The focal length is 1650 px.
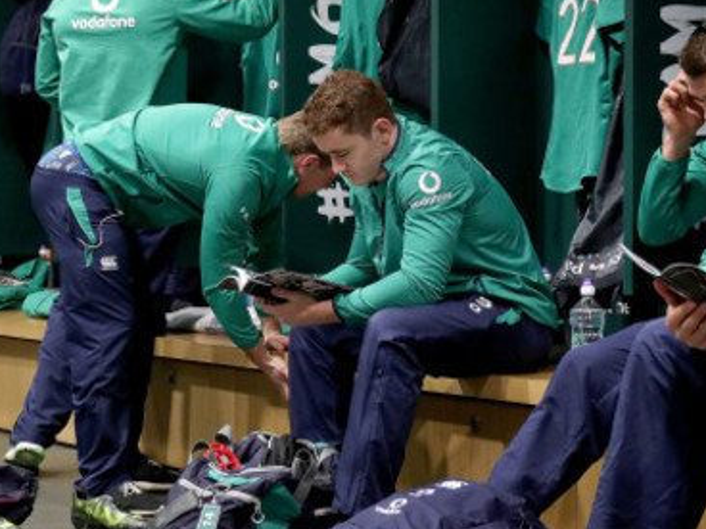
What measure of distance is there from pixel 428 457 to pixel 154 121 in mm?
1052

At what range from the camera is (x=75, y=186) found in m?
4.05

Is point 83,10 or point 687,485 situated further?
point 83,10

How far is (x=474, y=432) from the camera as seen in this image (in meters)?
3.76

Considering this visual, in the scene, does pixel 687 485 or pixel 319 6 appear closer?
pixel 687 485

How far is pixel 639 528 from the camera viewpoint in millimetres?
2602

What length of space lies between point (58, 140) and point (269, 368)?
2155 millimetres

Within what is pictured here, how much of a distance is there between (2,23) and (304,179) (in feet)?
9.21

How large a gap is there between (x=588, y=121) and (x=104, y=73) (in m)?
1.52

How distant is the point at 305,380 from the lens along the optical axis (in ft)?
12.5

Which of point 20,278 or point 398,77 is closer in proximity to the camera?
point 398,77

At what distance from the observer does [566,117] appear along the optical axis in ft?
13.6

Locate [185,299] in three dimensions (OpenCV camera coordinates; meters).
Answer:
(-0.55, 0.12, 5.46)

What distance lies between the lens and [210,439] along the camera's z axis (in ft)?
15.5

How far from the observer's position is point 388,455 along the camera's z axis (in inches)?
131

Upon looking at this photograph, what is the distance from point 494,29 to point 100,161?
1.09 metres

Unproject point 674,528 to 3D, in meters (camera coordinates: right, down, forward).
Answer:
(0.51, 0.42, 2.59)

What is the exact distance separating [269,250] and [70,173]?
0.53 m

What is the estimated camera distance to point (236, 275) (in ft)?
11.2

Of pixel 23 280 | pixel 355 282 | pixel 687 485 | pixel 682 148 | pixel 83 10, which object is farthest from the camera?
pixel 23 280

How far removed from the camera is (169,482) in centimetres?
452

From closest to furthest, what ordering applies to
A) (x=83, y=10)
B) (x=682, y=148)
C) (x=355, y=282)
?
(x=682, y=148)
(x=355, y=282)
(x=83, y=10)

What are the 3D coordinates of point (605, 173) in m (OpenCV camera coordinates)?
(0.61, -0.22, 3.99)
